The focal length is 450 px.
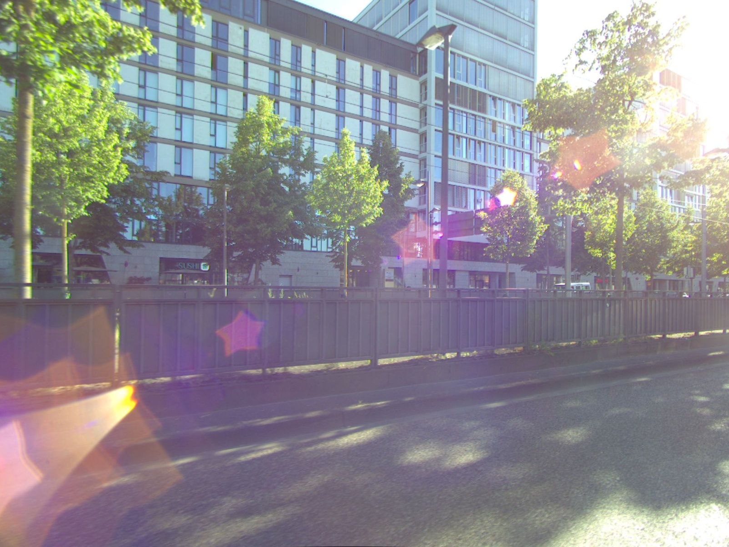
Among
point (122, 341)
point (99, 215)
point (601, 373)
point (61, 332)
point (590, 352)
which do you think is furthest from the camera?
point (99, 215)

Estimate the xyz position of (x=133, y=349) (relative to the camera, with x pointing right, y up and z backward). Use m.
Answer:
(-2.18, -0.69, -4.16)

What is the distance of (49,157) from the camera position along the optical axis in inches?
519

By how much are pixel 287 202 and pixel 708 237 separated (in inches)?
1434

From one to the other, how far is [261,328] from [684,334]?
952 cm

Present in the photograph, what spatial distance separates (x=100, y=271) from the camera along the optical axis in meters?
35.7

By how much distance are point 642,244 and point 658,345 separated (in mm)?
52378

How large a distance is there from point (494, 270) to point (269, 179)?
3978cm

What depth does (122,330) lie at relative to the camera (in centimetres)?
411

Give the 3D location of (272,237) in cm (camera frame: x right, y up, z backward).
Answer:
(-635, 241, -3084)

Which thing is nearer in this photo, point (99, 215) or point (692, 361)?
point (692, 361)

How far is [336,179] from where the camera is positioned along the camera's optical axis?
18.8 meters

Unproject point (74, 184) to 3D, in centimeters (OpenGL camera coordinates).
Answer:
(-854, 252, -1302)

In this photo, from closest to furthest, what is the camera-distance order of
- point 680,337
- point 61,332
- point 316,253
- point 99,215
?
point 61,332 < point 680,337 < point 99,215 < point 316,253

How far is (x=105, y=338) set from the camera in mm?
4015

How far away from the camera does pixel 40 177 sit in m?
13.2

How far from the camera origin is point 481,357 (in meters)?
6.40

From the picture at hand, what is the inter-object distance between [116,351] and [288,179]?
2609 centimetres

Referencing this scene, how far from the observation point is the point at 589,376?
22.5 ft

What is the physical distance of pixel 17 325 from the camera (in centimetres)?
366

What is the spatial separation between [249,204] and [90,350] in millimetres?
23587

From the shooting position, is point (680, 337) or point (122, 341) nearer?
point (122, 341)
